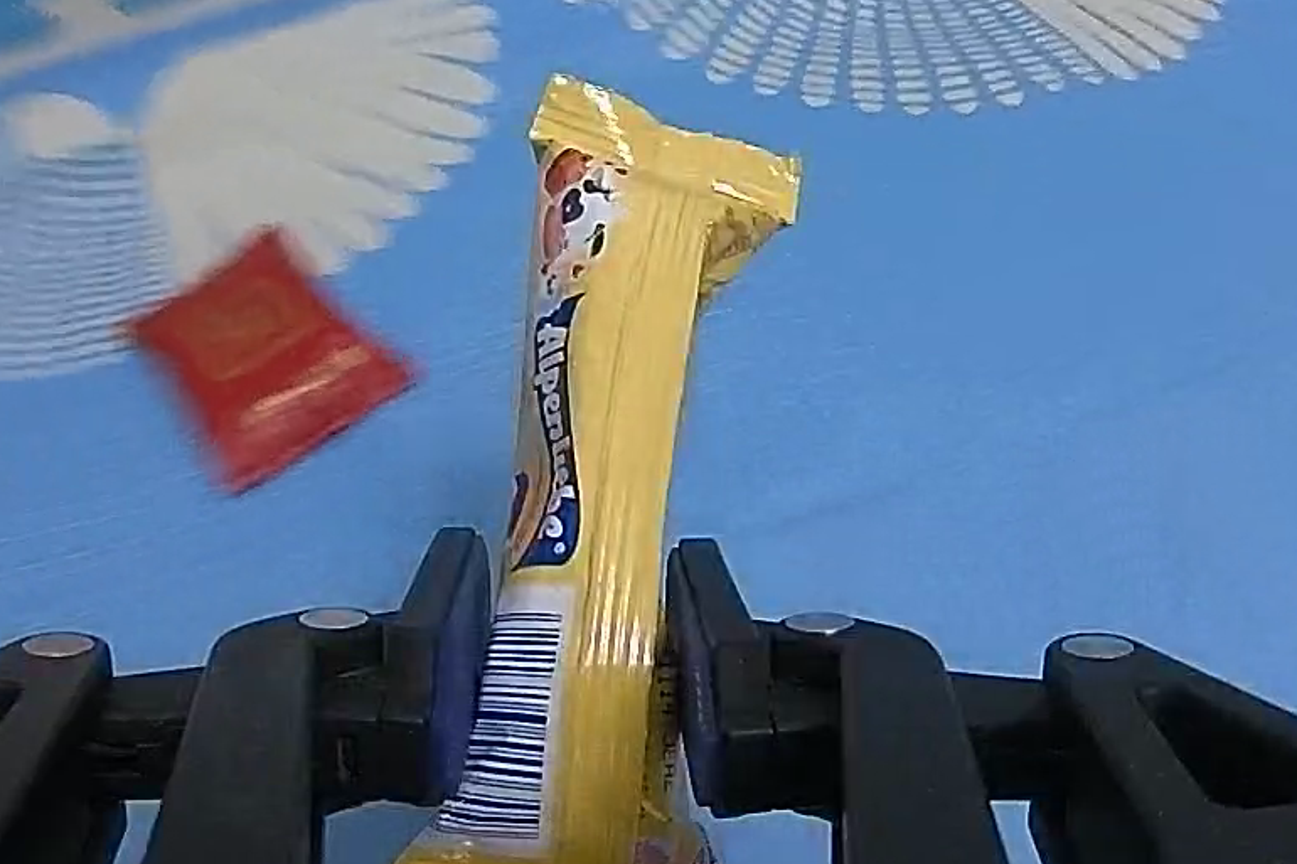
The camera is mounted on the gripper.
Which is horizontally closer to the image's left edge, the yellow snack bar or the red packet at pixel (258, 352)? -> the red packet
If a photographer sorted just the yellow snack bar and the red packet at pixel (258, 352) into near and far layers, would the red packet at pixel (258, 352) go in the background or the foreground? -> the background
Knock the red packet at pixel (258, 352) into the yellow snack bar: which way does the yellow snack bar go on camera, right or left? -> right
